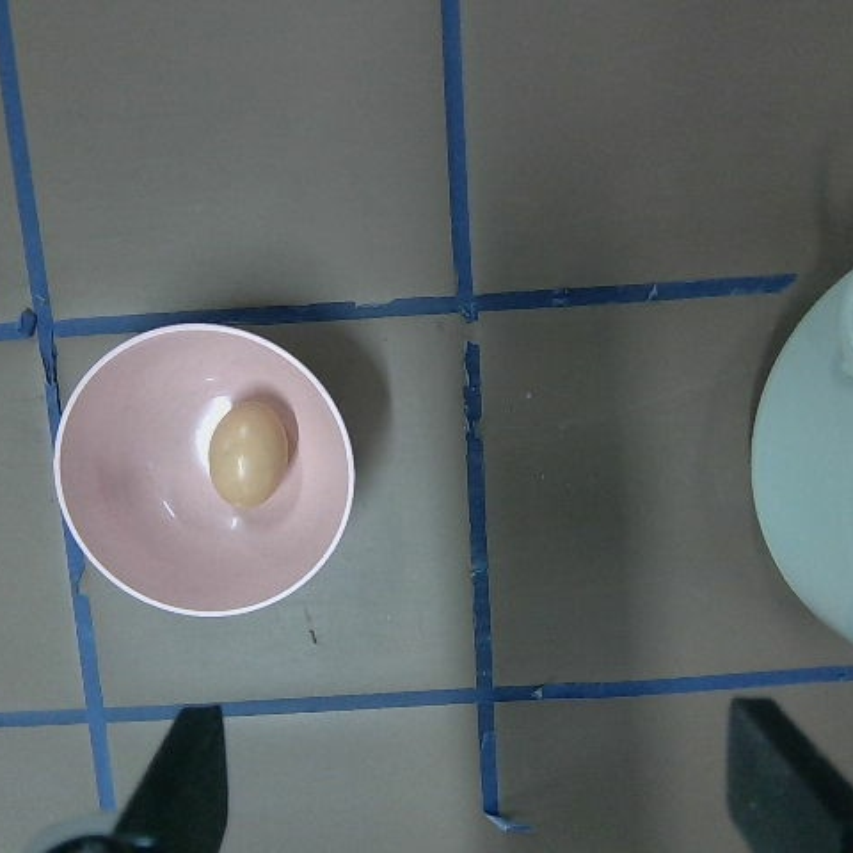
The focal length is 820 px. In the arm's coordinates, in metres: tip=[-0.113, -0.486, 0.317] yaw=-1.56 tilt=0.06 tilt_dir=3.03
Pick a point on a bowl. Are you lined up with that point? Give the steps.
Bowl: pixel (134, 514)
Going straight down, the gripper lands at: (432, 436)
Gap right in the picture ≈ -0.163 m
Gap up in the picture ≈ -0.036 m
Picture right, in the arm's axes = (cos(yaw), sin(yaw)) = (cos(-1.56), sin(-1.56)) = (0.011, -1.000)
Picture up, in the arm's axes = (-sin(yaw), cos(yaw)) = (1.000, 0.011)
Move = gap right * picture right + gap up * picture up = -0.163 * (0.011, -1.000) + (-0.036) * (1.000, 0.011) = (-0.038, 0.163) m
Target = tip + move = (-0.113, -0.486) + (-0.038, 0.163) = (-0.151, -0.323) m
Length of the move = sqrt((-0.038)^2 + 0.163^2) = 0.167 m
Lined up (within 0.02 m)? 0.167 >= 0.02, so no
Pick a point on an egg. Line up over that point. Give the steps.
Egg: pixel (246, 454)
Going straight down, the gripper lands at: (432, 436)
Gap right in the picture ≈ -0.100 m
Gap up in the picture ≈ -0.002 m
Picture right, in the arm's axes = (cos(yaw), sin(yaw)) = (cos(-1.56), sin(-1.56)) = (0.011, -1.000)
Picture up, in the arm's axes = (-sin(yaw), cos(yaw)) = (1.000, 0.011)
Move = gap right * picture right + gap up * picture up = -0.100 * (0.011, -1.000) + (-0.002) * (1.000, 0.011) = (-0.003, 0.100) m
Target = tip + move = (-0.113, -0.486) + (-0.003, 0.100) = (-0.116, -0.386) m
Length of the move = sqrt((-0.003)^2 + 0.100^2) = 0.100 m
Lined up before the move (within 0.02 m)? 0.100 >= 0.02, so no
